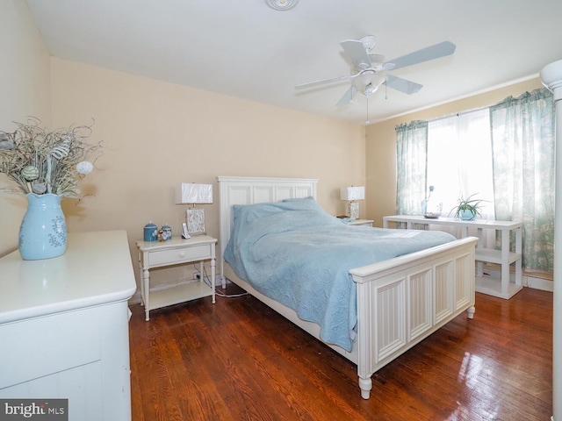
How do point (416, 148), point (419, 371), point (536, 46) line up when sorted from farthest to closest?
point (416, 148) > point (536, 46) > point (419, 371)

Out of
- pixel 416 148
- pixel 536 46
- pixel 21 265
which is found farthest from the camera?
pixel 416 148

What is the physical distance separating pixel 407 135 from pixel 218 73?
2.97m

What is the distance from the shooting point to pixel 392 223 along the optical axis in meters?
4.39

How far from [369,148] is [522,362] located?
372 cm

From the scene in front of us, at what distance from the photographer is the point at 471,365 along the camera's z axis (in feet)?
5.58

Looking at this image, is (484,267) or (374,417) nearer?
(374,417)

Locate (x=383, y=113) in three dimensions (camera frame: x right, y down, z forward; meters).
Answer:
(1.63, -1.54, 4.13)

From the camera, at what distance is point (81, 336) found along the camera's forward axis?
668 millimetres

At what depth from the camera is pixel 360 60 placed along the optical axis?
1.82 meters

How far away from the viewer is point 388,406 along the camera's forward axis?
54.7 inches

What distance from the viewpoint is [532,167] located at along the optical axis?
9.59 ft

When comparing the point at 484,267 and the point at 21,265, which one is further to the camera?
the point at 484,267

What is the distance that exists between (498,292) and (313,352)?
7.61 ft

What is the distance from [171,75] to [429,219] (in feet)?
11.8

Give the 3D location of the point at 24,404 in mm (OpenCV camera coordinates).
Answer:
(-594, 450, 601)

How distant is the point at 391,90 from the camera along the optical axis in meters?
3.24

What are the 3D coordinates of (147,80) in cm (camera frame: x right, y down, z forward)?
(-142, -139, 277)

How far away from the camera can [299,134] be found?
3.98m

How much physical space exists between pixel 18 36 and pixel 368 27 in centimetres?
234

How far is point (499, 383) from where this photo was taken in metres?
1.54

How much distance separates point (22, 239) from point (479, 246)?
434 centimetres

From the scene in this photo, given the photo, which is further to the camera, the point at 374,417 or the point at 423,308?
the point at 423,308
